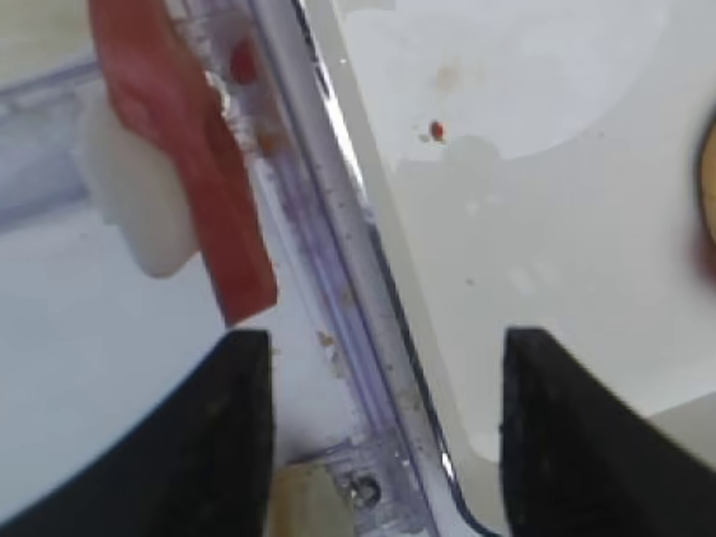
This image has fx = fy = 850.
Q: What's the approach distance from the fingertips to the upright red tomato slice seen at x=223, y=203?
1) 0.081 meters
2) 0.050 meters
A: 2)
